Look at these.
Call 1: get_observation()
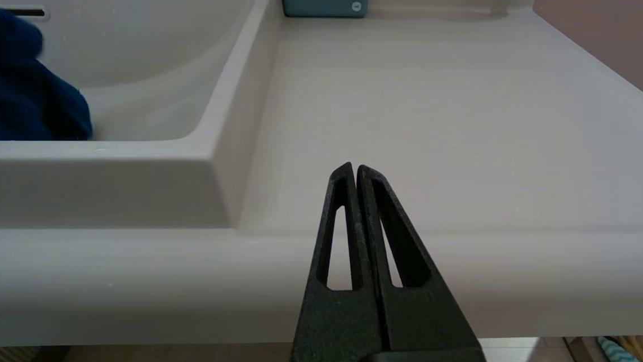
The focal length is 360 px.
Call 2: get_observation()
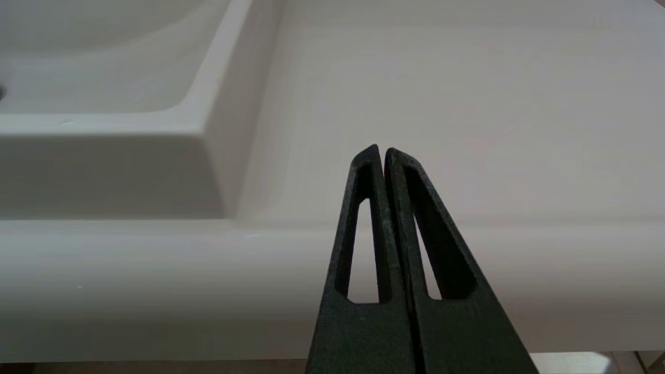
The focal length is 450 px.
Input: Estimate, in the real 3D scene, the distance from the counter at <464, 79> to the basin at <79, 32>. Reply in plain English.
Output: The distance is about 38.4 centimetres.
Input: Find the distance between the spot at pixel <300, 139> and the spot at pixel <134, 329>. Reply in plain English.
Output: approx 13.3 centimetres
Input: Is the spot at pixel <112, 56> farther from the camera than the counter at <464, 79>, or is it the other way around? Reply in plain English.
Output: The spot at pixel <112, 56> is the more distant one.
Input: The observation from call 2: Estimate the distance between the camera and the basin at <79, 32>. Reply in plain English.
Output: Approximately 45.8 centimetres.
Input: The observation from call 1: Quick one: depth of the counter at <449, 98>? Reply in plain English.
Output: I'd say 33.2 centimetres.
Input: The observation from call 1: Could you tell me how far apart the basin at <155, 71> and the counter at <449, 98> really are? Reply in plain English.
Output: About 34.6 centimetres, straight-line.
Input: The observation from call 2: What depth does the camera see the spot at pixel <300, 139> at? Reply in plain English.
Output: 27.1 centimetres from the camera.
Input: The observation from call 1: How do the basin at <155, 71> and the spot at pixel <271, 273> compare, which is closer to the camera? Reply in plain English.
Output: Closer: the spot at pixel <271, 273>
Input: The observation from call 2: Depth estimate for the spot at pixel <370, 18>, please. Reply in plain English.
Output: I'd say 39.6 centimetres.
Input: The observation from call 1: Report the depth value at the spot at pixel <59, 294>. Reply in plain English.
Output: Approximately 19.2 centimetres.
